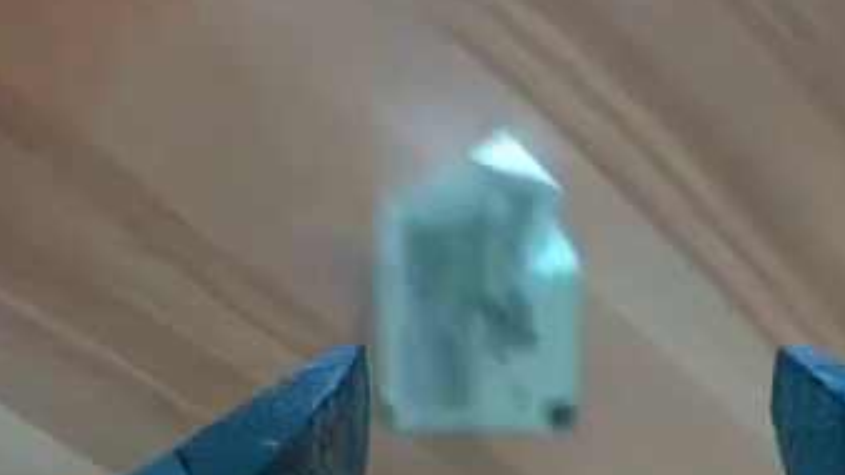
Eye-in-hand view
Can I get the width of the crumpled packet seen at [481, 296]? around 0.036 m
Distance of the crumpled packet seen at [481, 296] from the lens? around 0.143 m
